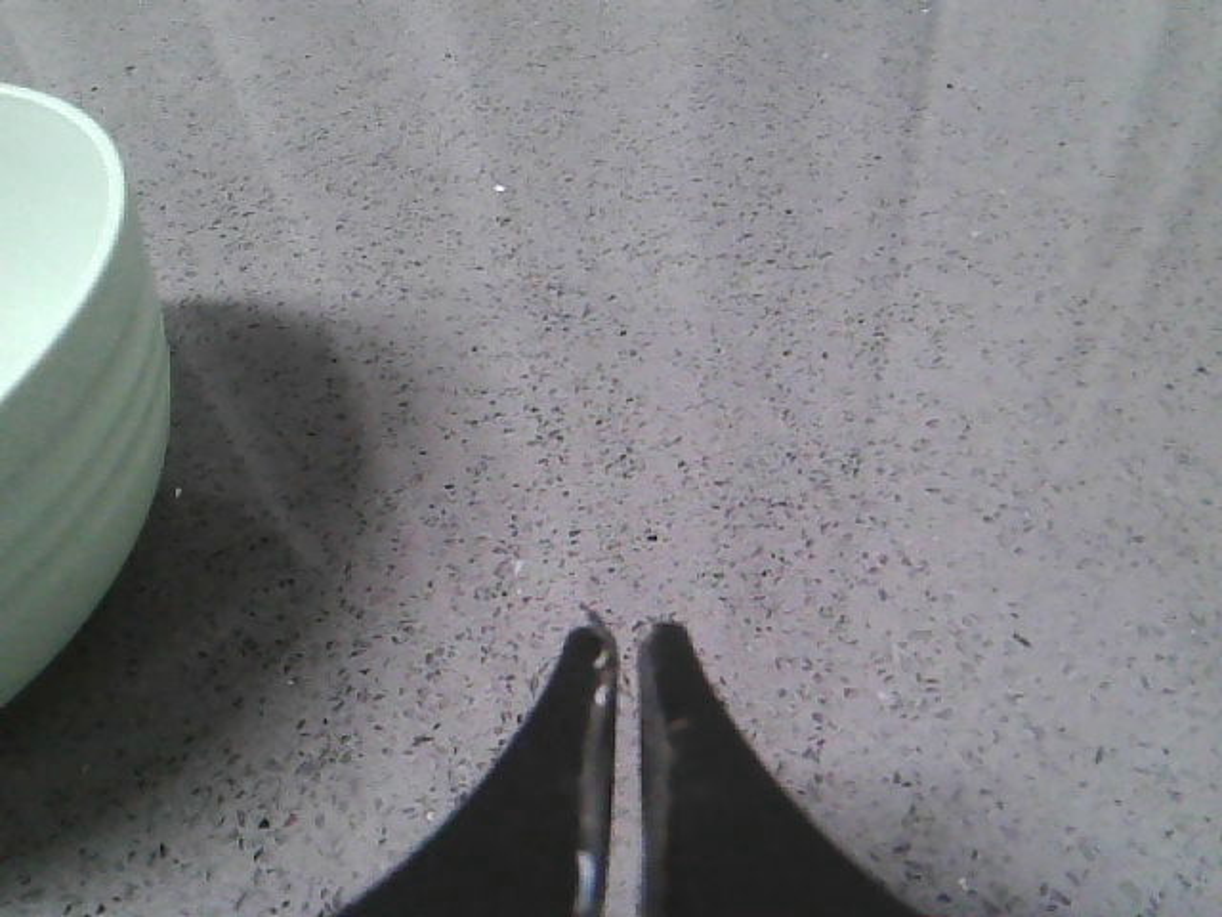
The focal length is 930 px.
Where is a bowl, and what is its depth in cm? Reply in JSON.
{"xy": [83, 339], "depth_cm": 16.8}
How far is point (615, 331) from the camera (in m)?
0.30
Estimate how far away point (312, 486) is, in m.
0.27
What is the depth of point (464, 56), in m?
0.45
